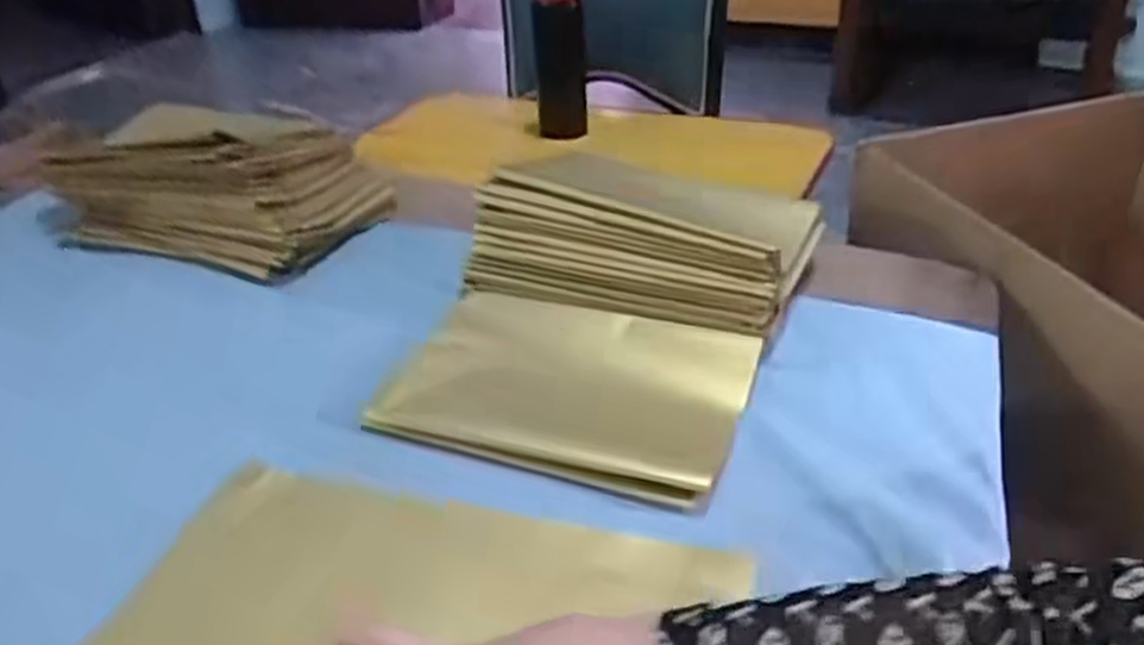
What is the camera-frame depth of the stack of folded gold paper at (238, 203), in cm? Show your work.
Edges: (39, 170), (394, 210)
Physical span across the line of sight ≈ 35.9 cm
Span in the image = sqrt((394 - 39)^2 + (210 - 170)^2) = 357 px
Focal length ≈ 930 px
Distance = focal length * physical span / span in the image = 930 * 35.9 / 357 = 93.5 cm
